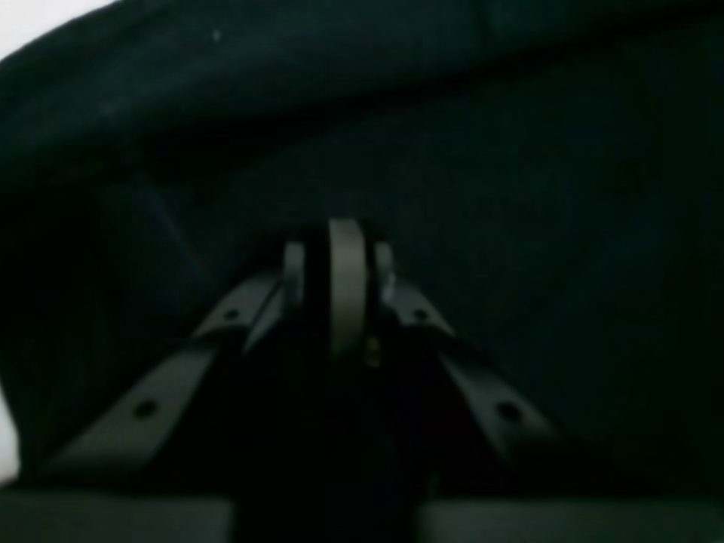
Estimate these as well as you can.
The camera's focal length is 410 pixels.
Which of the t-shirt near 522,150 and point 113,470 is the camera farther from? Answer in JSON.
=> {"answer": "t-shirt near 522,150"}
